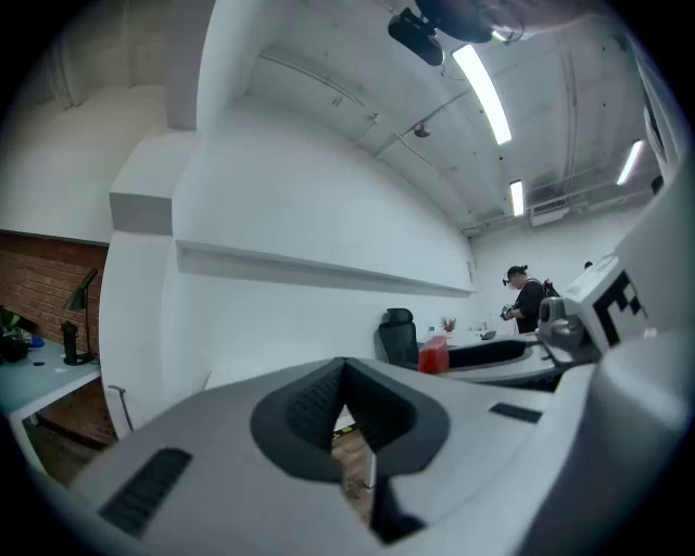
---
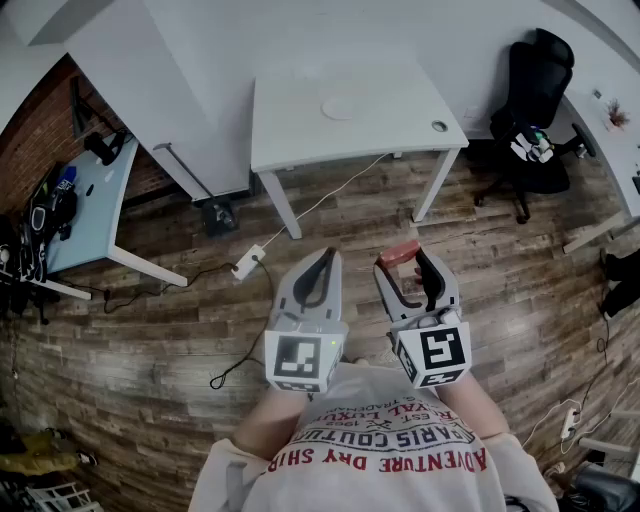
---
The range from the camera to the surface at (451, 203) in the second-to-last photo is 3.01 m.
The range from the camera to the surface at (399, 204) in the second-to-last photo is 2.04 m.
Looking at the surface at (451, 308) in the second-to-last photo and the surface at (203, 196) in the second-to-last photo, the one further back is the surface at (451, 308) in the second-to-last photo.
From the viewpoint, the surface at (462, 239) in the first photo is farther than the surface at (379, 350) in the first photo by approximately 2.59 m.
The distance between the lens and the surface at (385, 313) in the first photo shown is 1.69 m.
